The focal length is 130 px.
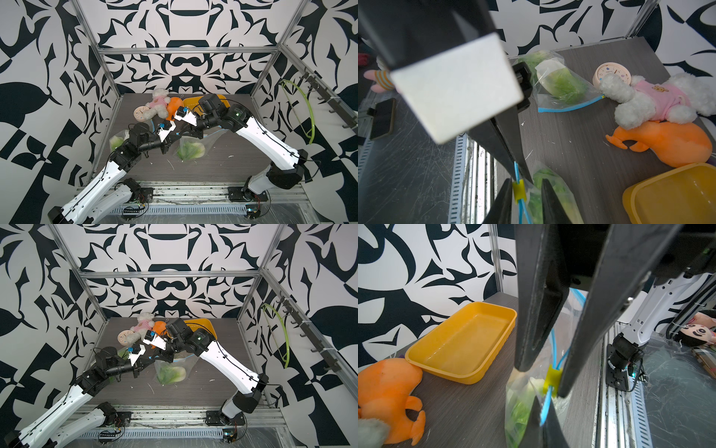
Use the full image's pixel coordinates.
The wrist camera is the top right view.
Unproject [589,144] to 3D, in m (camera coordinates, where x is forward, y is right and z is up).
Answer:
(0.415, 0.197, -0.096)

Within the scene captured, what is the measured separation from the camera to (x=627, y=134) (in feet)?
1.228

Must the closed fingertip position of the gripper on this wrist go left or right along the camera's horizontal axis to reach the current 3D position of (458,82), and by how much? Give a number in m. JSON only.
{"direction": "left", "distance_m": 0.022}

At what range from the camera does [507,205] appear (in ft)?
0.231

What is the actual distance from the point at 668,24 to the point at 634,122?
1.485 ft

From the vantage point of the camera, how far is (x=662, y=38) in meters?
0.501

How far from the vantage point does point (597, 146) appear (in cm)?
40.9

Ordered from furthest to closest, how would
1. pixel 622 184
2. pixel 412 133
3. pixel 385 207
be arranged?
1. pixel 412 133
2. pixel 385 207
3. pixel 622 184

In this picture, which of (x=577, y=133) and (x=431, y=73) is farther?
(x=577, y=133)

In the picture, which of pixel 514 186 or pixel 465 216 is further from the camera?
pixel 465 216

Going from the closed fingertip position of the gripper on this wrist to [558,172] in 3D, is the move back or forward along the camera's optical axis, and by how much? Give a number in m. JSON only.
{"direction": "forward", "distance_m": 0.297}

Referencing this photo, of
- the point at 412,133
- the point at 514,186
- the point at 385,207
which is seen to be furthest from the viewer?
the point at 412,133

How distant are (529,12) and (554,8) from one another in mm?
103

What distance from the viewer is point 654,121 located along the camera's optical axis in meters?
0.364

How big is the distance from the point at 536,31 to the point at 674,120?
1.853 ft

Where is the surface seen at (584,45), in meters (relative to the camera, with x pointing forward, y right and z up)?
(0.616, 0.265, 0.312)

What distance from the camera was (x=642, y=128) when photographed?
1.173 ft

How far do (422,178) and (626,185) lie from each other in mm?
644

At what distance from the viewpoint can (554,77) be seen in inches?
15.30

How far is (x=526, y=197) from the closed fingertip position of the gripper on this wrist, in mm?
13

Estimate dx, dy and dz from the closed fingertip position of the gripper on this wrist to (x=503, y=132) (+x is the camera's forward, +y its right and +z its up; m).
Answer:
(0.013, -0.024, 0.035)

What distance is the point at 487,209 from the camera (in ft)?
1.233

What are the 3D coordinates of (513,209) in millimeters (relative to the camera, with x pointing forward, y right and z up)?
(366, -48, -262)

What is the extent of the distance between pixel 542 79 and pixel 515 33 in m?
0.315

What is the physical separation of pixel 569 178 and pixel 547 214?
0.358 meters

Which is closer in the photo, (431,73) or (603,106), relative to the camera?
(431,73)

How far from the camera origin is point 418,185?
16.26 inches
